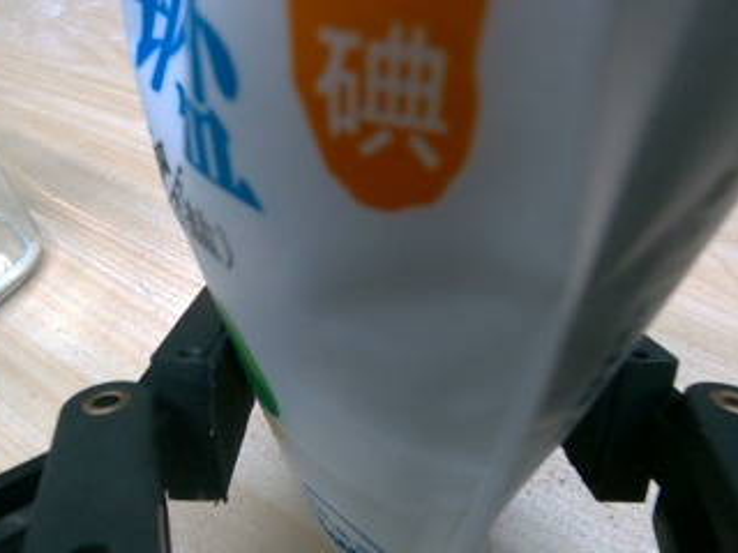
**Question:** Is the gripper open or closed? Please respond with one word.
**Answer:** Closed

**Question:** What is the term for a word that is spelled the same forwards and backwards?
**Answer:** A palindrome

**Question:** How far is it from the surface at <540, 162> over to the bag at pixel <411, 231>? A rough figure will do.
**Answer:** Approx. 1 centimetre

**Question:** Is the surface at <220, 531> more in the foreground than the surface at <545, 208>? (Y/N)
**Answer:** N

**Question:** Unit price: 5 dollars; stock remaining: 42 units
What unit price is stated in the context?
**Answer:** The stated unit price is 5 dollars.

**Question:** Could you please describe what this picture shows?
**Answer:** The picture shows a white plastic package bearing blue Chinese characters and an orange emblem between two black gripper fingers, with a light wood-grain surface beneath and part of a clear object at the left edge.

**Question:** How far does the camera sit from the surface at <540, 162>? A rough figure will do.
**Answer:** Approx. 4 centimetres

**Question:** What is the depth value of the bag at pixel <411, 231>? A rough figure will do.
**Answer:** Approx. 4 centimetres

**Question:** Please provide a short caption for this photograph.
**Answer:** A robotic gripper holds a white bag with an orange label above a light wood-grain surface.

